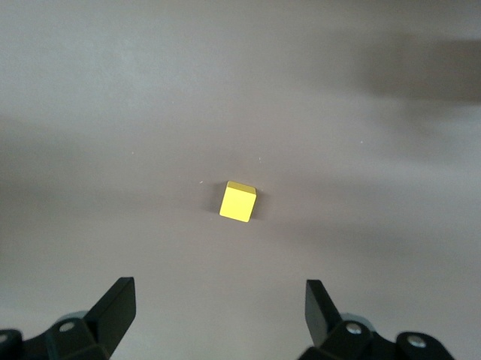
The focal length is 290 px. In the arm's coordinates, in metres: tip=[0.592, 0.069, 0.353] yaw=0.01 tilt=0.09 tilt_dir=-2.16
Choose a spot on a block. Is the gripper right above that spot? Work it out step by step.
Block: pixel (238, 202)
Where the gripper would land: (244, 177)
Error right in the picture ≈ -0.008 m
Error up in the picture ≈ -0.033 m
Picture right, in the arm's axes = (cos(yaw), sin(yaw)) = (cos(0.01), sin(0.01)) = (1.000, 0.010)
Picture up, in the arm's axes = (-sin(yaw), cos(yaw)) = (-0.010, 1.000)
Move = error right · picture right + error up · picture up = -0.008 · (1.000, 0.010) + (-0.033) · (-0.010, 1.000) = (-0.008, -0.033) m
New position = tip + move = (0.592, 0.069) + (-0.008, -0.033) = (0.584, 0.036) m
Distance to move = √((-0.008)² + (-0.033)²) = 0.034 m
Lined up (within 0.02 m)? 0.034 ≥ 0.02, so no
